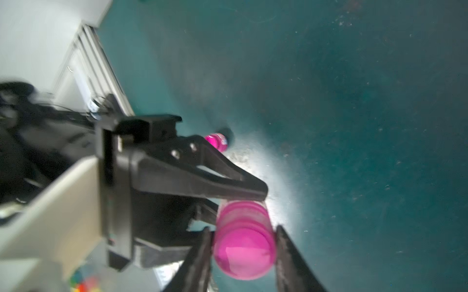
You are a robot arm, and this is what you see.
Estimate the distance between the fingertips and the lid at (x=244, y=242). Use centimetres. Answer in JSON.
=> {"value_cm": 1.1}
